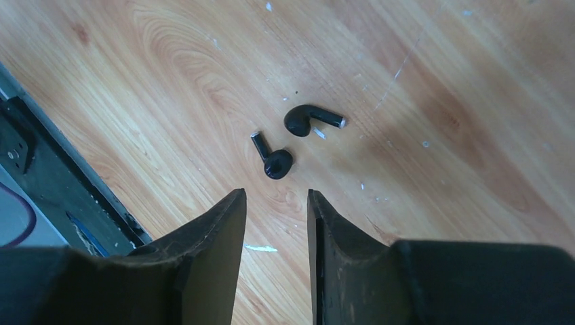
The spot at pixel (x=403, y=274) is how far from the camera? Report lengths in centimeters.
~3.4 cm.
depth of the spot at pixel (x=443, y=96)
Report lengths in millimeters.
~128 mm.
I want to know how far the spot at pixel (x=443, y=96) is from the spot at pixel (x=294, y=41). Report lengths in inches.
~3.0 in.
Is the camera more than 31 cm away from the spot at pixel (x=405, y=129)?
No.
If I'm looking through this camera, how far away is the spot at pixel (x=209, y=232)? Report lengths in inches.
~3.5 in.
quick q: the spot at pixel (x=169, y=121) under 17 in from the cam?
Yes.
